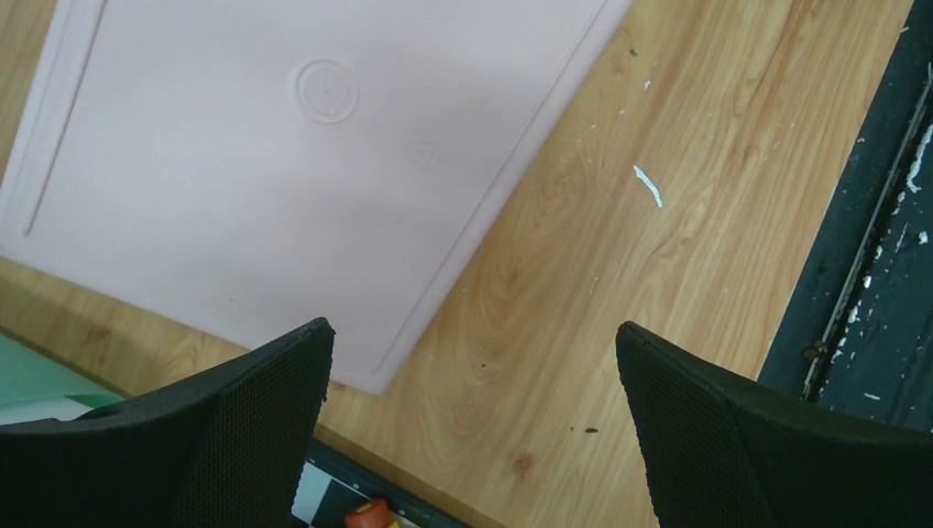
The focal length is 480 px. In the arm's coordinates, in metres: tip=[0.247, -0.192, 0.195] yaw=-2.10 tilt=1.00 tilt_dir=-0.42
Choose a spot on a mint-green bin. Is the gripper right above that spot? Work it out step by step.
Mint-green bin: at (46, 391)
Going straight down, the gripper lands at: (522, 328)
Offset right in the picture ≈ -0.292 m
Offset up in the picture ≈ -0.045 m
Picture right, in the arm's axes = (cos(yaw), sin(yaw)) = (cos(-2.10), sin(-2.10)) = (-0.505, -0.863)
Picture up, in the arm's axes = (-sin(yaw), cos(yaw)) = (0.863, -0.505)
Move = offset right × picture right + offset up × picture up = -0.292 × (-0.505, -0.863) + (-0.045) × (0.863, -0.505) = (0.109, 0.275) m
Goal = tip + move = (0.247, -0.192) + (0.109, 0.275) = (0.356, 0.083) m
Length of the move = √(0.109² + 0.275²) = 0.296 m
Lined up (within 0.02 m)? 0.296 ≥ 0.02, so no
